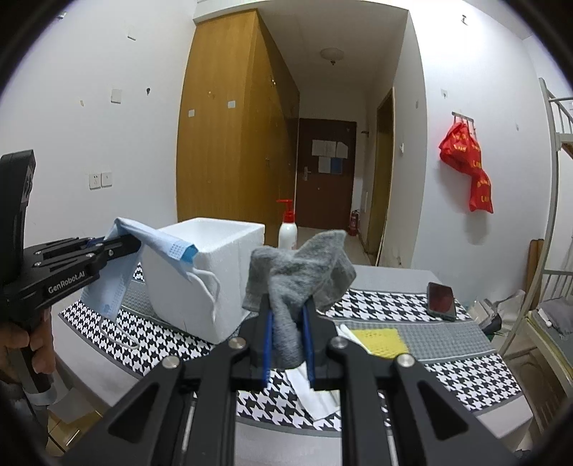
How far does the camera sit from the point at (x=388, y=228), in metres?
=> The point at (x=388, y=228) lies at roughly 1.977 metres from the camera.
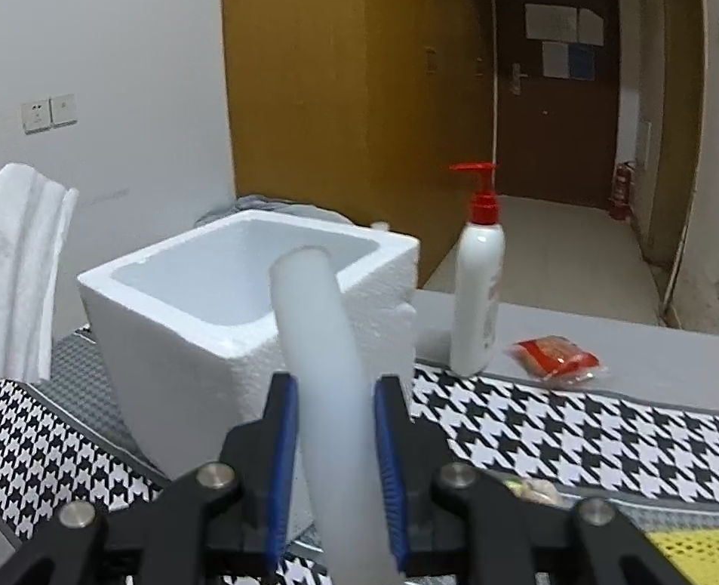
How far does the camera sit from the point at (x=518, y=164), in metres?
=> The point at (x=518, y=164) lies at roughly 3.622 metres from the camera.
